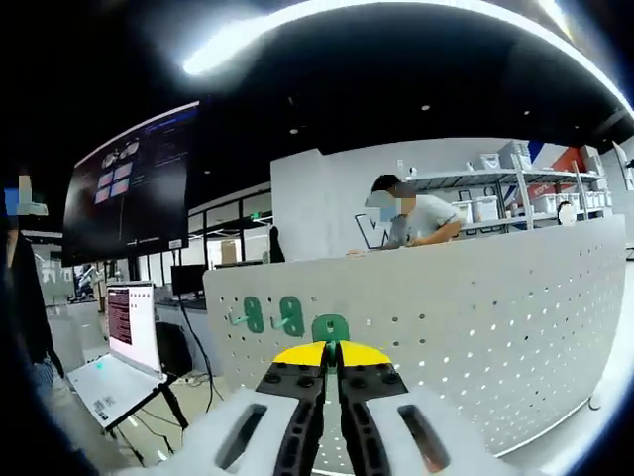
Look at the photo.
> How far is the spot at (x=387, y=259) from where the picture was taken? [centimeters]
Roughly 18.2 centimeters
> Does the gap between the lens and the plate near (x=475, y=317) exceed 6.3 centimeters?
Yes
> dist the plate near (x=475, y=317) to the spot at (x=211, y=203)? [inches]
Roughly 191.2 inches
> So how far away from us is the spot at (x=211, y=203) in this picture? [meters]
Roughly 4.043 meters
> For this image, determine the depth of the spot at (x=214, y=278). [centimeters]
Roughly 24.4 centimeters
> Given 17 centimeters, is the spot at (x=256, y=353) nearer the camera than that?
No
